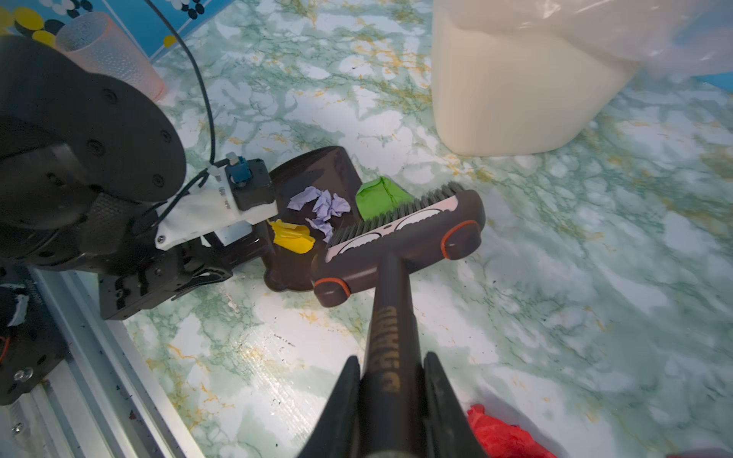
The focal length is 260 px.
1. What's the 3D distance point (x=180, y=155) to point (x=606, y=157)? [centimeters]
~43.5 cm
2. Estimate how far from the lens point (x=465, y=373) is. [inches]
It's 10.1 in away.
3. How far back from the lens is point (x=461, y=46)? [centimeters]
Estimated at 20.9 cm.
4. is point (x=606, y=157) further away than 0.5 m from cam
no
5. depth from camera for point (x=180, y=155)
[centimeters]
15.4 cm, roughly.
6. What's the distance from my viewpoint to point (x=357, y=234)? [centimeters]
It's 18.1 cm away.
